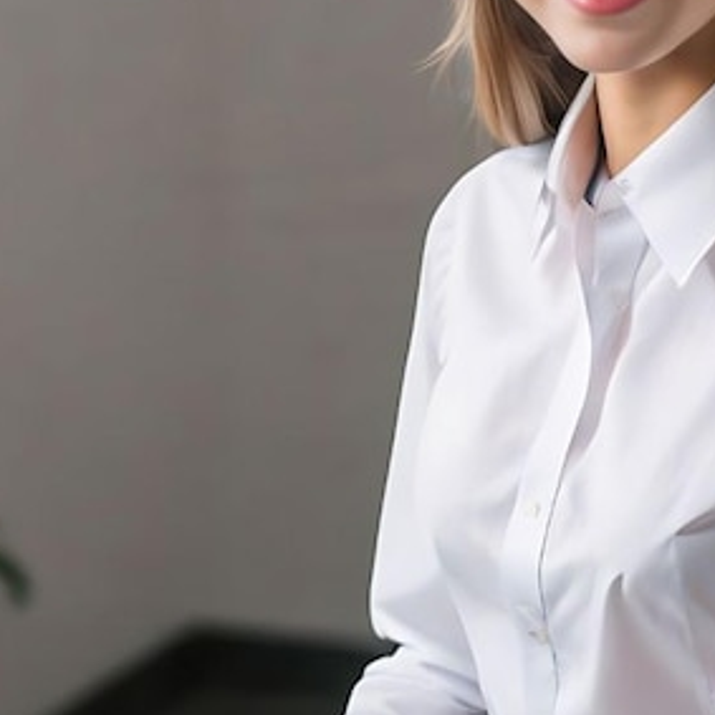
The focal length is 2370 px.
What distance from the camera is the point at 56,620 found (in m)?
3.84

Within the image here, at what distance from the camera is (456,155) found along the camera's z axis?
13.1 feet

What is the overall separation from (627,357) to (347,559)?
9.50 ft

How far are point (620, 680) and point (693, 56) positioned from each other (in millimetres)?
396

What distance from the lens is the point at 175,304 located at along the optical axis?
4121mm

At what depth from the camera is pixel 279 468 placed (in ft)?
14.0

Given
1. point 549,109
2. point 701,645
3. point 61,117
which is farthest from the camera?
point 61,117

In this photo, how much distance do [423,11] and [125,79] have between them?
1.70 feet

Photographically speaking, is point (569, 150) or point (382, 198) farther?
point (382, 198)

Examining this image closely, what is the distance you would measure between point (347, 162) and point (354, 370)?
366 millimetres

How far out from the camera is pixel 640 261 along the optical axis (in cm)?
146

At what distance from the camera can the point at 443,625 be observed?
158 centimetres

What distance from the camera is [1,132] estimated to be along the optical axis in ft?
11.6

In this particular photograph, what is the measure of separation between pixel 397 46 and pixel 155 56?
410mm

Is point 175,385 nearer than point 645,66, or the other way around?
point 645,66

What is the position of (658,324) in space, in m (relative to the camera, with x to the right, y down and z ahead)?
(0.18, -0.02, 1.40)

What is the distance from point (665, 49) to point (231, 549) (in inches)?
117

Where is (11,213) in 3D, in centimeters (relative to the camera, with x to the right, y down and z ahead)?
(-52, -22, 359)

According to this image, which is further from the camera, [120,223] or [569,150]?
[120,223]

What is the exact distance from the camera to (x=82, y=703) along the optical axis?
393 centimetres

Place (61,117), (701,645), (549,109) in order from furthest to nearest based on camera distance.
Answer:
(61,117) > (549,109) > (701,645)

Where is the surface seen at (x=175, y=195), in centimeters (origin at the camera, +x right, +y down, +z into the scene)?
(-31, -28, 408)

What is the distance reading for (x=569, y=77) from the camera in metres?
1.64
